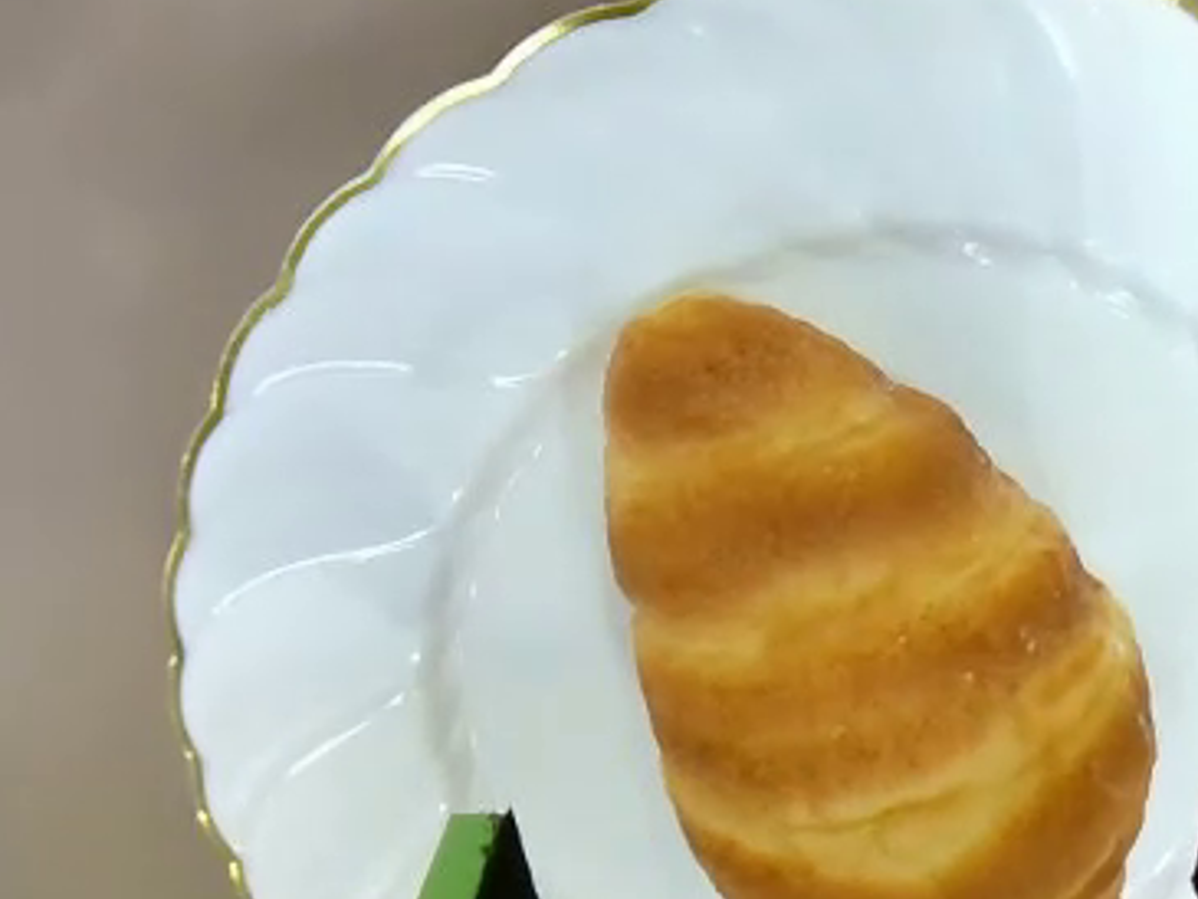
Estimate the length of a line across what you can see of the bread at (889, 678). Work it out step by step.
Actual span ≈ 6.7 cm
Edge pixels: (658, 739), (1125, 618)
Apparent span = √((1125 − 658)² + (739 − 618)²) = 482 px
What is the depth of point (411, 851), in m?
0.18
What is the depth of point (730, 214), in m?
0.15
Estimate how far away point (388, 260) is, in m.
0.15
